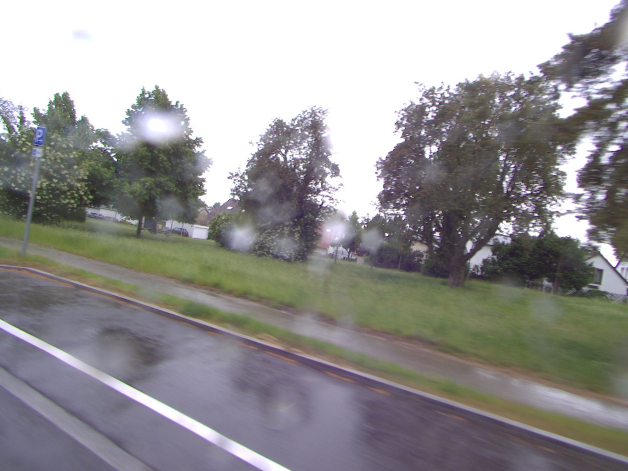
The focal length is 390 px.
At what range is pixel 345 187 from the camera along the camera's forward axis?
26864 mm

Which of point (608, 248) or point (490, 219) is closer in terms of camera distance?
point (608, 248)

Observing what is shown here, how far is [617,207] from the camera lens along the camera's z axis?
7298mm

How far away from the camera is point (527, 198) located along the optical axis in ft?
63.6

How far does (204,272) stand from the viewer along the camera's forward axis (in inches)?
471

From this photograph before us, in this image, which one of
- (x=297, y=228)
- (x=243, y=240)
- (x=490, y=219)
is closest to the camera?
(x=490, y=219)

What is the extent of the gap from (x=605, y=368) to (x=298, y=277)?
31.6 feet

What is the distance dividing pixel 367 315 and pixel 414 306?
3437 millimetres

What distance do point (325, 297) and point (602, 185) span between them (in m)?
7.02

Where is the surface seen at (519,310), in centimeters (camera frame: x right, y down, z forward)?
(770, 271, 1409)

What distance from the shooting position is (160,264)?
12022mm

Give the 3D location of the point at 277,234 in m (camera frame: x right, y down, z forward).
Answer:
(-2.41, -0.05, 25.80)

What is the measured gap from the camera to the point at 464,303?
553 inches

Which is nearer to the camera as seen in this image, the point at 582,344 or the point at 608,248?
the point at 608,248

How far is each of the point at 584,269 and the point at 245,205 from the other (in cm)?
2875

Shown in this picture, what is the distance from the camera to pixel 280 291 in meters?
9.81

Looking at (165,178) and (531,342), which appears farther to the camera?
(165,178)

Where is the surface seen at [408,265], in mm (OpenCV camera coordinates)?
(11105, 3366, 44789)

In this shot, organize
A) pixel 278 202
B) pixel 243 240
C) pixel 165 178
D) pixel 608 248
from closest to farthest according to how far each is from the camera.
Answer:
pixel 608 248
pixel 165 178
pixel 278 202
pixel 243 240

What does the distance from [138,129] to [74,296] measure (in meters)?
19.7

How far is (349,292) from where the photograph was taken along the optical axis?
12.3m

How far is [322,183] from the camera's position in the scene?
28.5 metres

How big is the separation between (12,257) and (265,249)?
16.8 m
